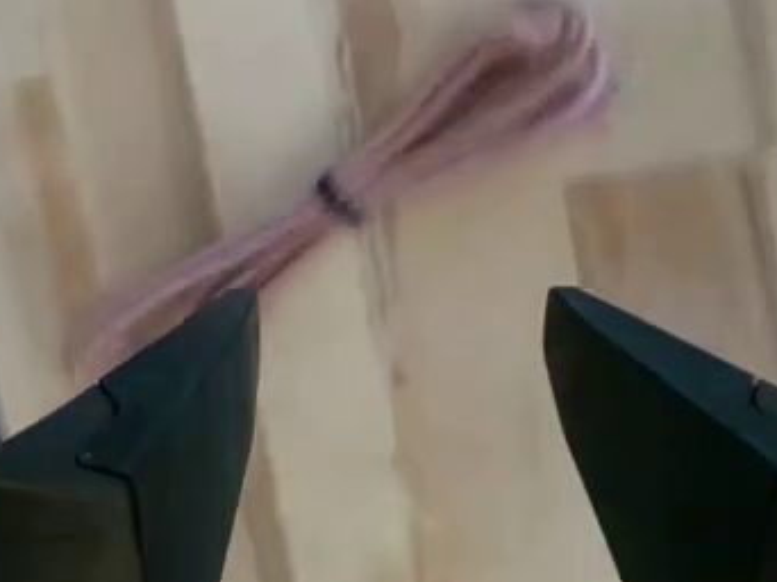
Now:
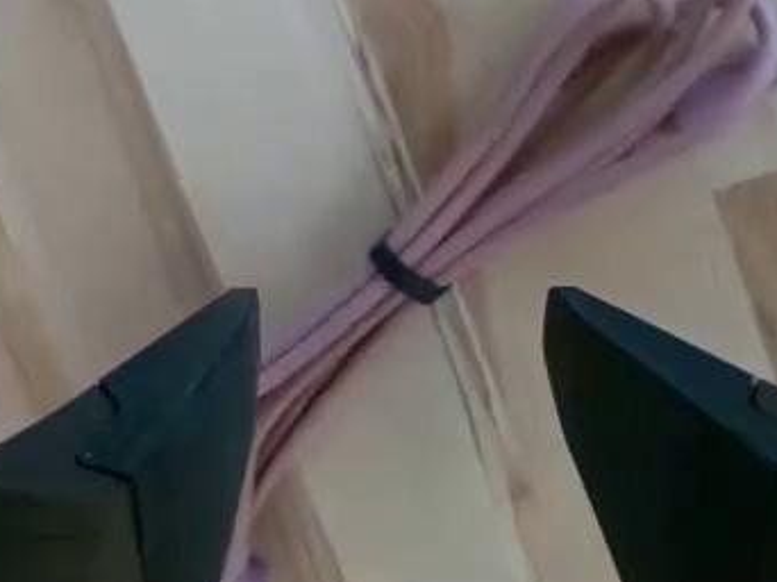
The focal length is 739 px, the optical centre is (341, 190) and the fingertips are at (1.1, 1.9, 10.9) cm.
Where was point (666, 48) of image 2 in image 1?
[536, 75]
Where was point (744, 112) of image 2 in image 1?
[578, 128]
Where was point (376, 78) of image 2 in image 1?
[345, 62]
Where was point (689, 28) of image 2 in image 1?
[550, 63]
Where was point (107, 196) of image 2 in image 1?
[142, 113]
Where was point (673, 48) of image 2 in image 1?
[540, 75]
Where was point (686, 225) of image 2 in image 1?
[541, 202]
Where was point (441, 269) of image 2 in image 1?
[369, 204]
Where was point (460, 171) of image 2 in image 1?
[386, 135]
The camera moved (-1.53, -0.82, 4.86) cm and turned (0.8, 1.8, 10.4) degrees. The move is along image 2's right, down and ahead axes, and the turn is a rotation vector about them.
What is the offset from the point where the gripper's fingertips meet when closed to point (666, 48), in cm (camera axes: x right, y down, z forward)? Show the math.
Same point in image 1: (536, 75)
Lens distortion: small
Without the rotation = (536, 75) rotated by (-0.8, -1.8, -10.4) degrees = (488, 55)
Parallax in x = 488 - 666 = -178 px
Pixels from centre = 488 - 341 = 147 px
Depth = (focal length × move right - pixels from centre × move ahead) / parallax = (739 × (-1.53) - 147 × 4.86) / (-178) = (-1130.67 - 714.42) / (-178) = -1845.09 / (-178) = 10.4 cm
Right of the camera = (x - centre x) × depth / focal length = (666 - 341) × 10.4 / 739 = 4.6 cm
Down from the camera = (y - centre y) × depth / focal length = (48 - 190) × 10.4 / 739 = -2.0 cm
From the fingertips = (right, down, depth) - fingertips = (4.6, -2.0, 10.4) - (1.1, 1.9, 10.9) = (3.5, -3.9, -0.5) cm
Between the fingers? no
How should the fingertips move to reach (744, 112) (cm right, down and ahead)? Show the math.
Same point in image 1: (578, 128)
Lens distortion: small
Without the rotation = (578, 128) rotated by (-0.8, -1.8, -10.4) degrees = (539, 100)
Parallax in x = 539 - 744 = -205 px
Pixels from centre = 539 - 341 = 198 px
Depth = (focal length × move right - pixels from centre × move ahead) / parallax = (739 × (-1.53) - 198 × 4.86) / (-205) = (-1130.67 - 962.28) / (-205) = -2092.95 / (-205) = 10.2 cm
Right of the camera = (x - centre x) × depth / focal length = (744 - 341) × 10.2 / 739 = 5.6 cm
Down from the camera = (y - centre y) × depth / focal length = (112 - 190) × 10.2 / 739 = -1.1 cm
From the fingertips = (right, down, depth) - fingertips = (5.6, -1.1, 10.2) - (1.1, 1.9, 10.9) = (4.5, -3.0, -0.7) cm
Between the fingers? no
